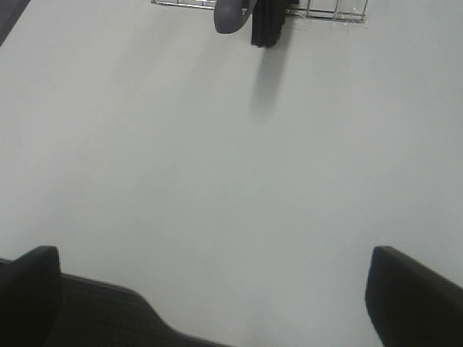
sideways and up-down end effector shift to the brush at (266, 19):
right: 2.8in, up: 3.0in
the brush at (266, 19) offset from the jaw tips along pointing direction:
16.4in
